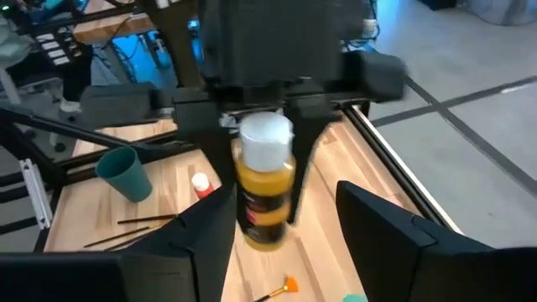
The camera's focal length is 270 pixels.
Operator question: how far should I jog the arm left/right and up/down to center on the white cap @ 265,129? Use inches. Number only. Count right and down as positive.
[-0.5, -0.6]

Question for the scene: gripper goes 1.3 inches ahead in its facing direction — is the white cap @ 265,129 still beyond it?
yes

